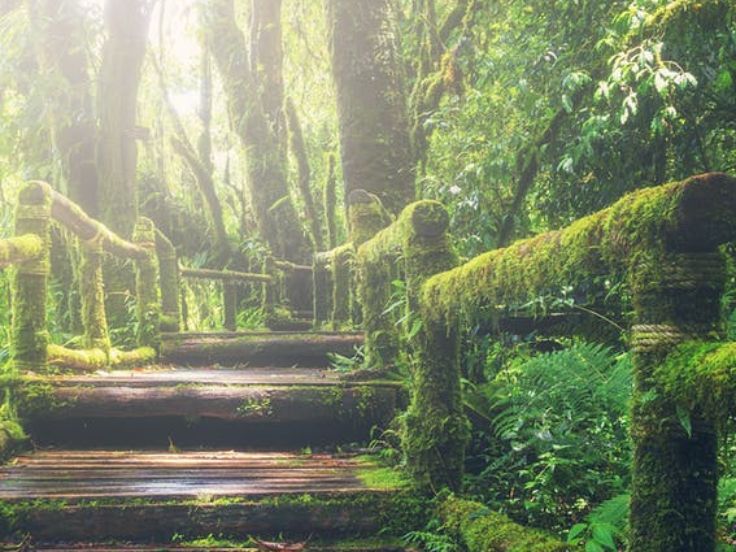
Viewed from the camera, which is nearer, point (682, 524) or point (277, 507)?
point (682, 524)

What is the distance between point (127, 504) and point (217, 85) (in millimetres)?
18018

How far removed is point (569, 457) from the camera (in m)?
4.23

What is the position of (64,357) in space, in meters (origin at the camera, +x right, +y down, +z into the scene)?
(-2.25, 0.60, 5.65)

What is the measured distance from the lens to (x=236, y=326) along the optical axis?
13.3 m

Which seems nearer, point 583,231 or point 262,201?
point 583,231

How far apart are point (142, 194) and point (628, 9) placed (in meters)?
10.9

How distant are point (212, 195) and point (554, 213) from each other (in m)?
10.2

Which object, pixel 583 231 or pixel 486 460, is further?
pixel 486 460

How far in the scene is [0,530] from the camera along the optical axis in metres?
3.48

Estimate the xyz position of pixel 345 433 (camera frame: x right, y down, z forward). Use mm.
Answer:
(-156, 1018, 5168)

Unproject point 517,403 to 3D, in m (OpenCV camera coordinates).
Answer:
(0.83, 0.73, 4.71)

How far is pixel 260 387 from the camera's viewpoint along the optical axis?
16.8 ft

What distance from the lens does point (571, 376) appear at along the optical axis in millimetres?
4252

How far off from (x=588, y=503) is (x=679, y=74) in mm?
2112

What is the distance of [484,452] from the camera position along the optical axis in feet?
15.3

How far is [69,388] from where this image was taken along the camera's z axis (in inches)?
194

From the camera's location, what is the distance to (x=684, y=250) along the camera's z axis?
7.19 ft

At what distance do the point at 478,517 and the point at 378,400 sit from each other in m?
1.76

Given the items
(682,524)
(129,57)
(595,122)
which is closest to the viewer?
(682,524)

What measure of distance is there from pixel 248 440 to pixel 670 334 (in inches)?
138

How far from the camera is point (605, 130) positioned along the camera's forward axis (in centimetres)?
478

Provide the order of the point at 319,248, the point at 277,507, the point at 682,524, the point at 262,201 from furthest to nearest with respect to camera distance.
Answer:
the point at 319,248 → the point at 262,201 → the point at 277,507 → the point at 682,524
